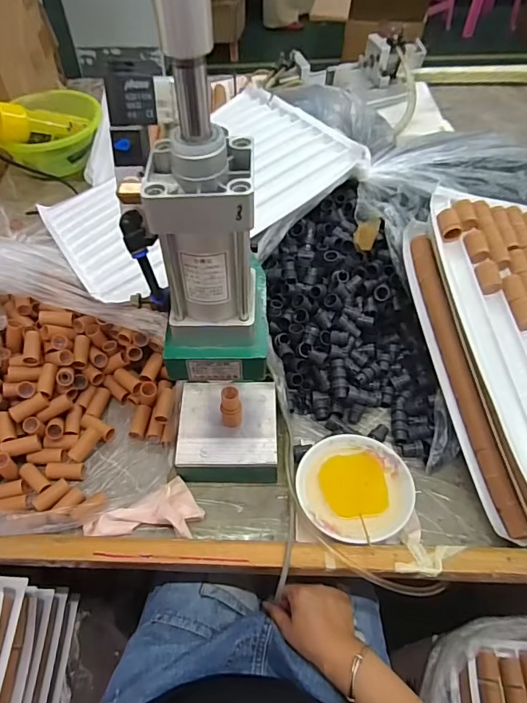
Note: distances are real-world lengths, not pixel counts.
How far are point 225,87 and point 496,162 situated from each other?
0.736m

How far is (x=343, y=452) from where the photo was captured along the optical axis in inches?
21.92

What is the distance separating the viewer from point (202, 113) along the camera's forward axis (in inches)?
11.69

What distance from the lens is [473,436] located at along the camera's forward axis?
55.7 cm

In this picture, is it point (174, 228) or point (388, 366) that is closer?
point (174, 228)

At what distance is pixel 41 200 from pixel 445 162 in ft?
2.608

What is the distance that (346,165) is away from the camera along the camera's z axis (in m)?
0.722

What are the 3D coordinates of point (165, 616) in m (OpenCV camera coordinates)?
(-0.117, 0.318, 0.503)

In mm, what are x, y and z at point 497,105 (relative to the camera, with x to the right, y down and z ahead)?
(540, -561, 1183)

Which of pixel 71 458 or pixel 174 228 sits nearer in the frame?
pixel 174 228

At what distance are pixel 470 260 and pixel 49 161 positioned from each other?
841mm

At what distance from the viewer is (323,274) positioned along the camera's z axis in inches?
27.35

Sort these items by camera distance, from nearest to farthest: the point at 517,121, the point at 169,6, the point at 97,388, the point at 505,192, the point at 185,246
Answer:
the point at 169,6, the point at 185,246, the point at 97,388, the point at 505,192, the point at 517,121

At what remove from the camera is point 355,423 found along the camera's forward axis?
61.8 centimetres

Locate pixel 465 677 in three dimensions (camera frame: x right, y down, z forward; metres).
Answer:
(0.280, 0.453, 0.601)

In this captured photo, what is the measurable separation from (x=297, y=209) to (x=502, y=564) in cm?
53.1

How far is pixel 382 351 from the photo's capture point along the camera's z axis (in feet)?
2.182

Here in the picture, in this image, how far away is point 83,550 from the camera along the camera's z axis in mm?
474

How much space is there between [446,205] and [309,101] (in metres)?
0.361

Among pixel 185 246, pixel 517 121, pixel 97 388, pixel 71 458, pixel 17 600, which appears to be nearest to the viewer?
pixel 185 246

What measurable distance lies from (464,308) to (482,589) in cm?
61.2

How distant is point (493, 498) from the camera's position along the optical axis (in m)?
0.525
